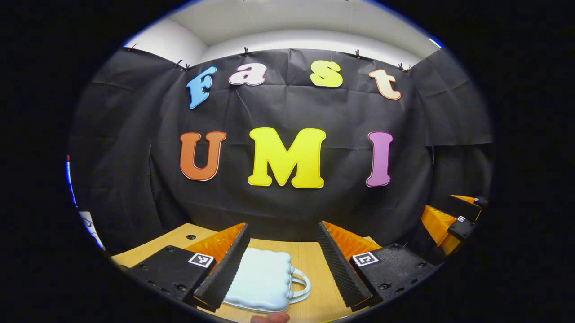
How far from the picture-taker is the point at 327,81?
602 mm

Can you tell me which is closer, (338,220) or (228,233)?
(228,233)

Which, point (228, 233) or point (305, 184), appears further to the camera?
point (305, 184)

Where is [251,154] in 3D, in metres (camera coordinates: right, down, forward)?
(-0.153, -0.045, 0.608)

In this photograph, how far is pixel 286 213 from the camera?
23.21 inches

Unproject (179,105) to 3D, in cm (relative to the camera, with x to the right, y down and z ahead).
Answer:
(-68.4, -41.6, 63.9)

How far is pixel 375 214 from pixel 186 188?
99.0cm

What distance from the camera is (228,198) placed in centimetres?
60.6

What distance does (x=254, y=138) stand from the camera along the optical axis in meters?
0.609

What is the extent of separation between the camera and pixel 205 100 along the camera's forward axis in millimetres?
636

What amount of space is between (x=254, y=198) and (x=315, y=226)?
31.3 cm

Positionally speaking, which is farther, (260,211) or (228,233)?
(260,211)

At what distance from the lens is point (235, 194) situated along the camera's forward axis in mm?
605

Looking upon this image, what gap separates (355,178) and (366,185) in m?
0.070

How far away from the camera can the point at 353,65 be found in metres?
0.604

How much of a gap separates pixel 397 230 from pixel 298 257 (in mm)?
584

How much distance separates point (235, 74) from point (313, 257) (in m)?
1.138

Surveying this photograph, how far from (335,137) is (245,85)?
1.780 feet

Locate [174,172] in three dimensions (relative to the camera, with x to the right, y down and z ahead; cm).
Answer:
(-63.3, 6.3, 62.3)

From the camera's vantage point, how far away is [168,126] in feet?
2.030

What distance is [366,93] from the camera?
23.03 inches
